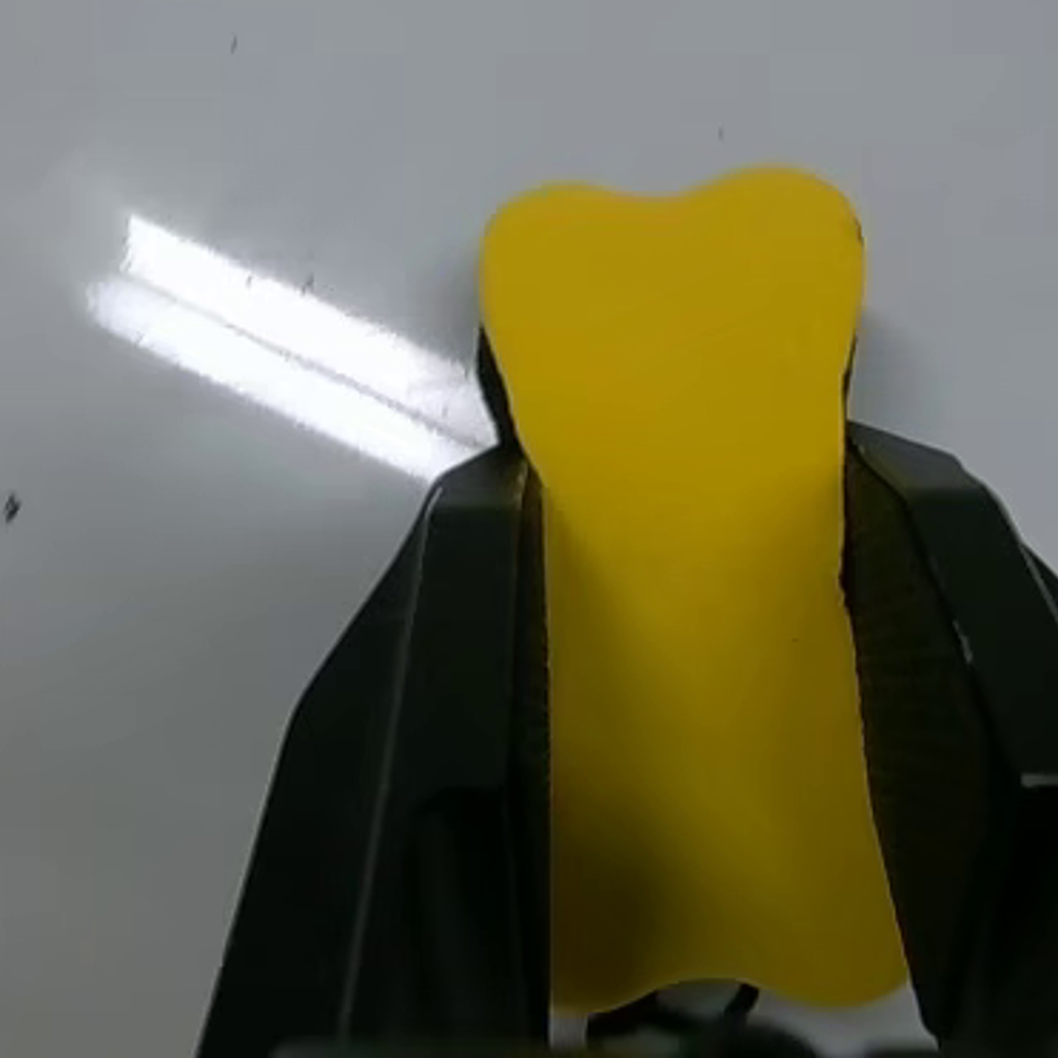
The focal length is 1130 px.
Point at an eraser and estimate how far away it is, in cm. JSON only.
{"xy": [688, 546], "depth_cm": 9.2}
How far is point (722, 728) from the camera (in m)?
0.089
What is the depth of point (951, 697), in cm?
6.9
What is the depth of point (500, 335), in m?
0.100
